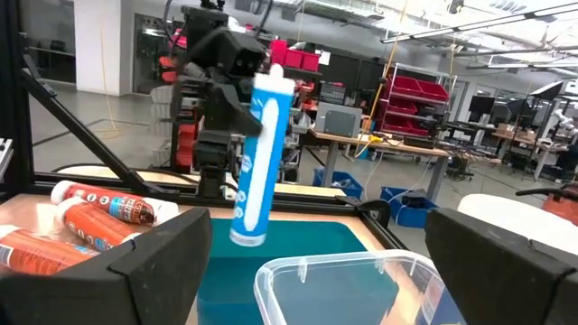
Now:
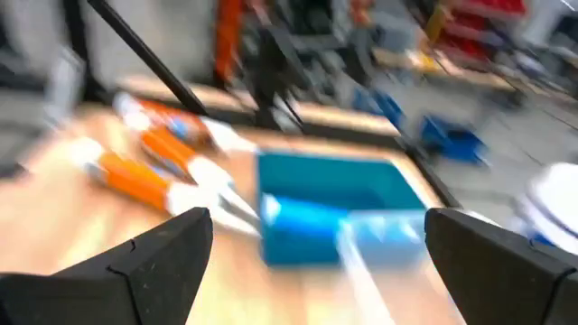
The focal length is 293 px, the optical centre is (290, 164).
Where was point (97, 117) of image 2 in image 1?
[25, 204]
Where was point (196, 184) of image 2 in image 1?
hidden
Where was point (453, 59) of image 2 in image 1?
[397, 136]
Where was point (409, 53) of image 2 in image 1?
[357, 133]
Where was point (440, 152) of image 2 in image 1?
[403, 221]
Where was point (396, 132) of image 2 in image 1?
[345, 197]
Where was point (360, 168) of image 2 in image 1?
[308, 231]
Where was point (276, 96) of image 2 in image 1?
[223, 170]
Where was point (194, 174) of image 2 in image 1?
hidden
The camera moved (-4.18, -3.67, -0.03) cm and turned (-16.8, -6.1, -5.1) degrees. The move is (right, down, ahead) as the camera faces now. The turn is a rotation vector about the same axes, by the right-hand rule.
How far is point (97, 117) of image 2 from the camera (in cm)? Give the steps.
Match in image 1: (25, 204)
Lens distortion: small
Without the rotation = (25, 204) rotated by (16.8, 6.1, 5.1) degrees = (75, 97)
Parallax in x = 75 - 97 = -22 px
Pixels from centre = 75 - 290 = -215 px
Depth = (focal length * move right - pixels from centre * move ahead) / parallax = (293 * (-4.18) - (-215) * (-0.03)) / (-22) = (-1224.74 - 6.45) / (-22) = -1231.19 / (-22) = 56.0 cm
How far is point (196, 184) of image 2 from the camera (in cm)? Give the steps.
Match in image 1: hidden, so can't triangulate
Depth: about 42.1 cm
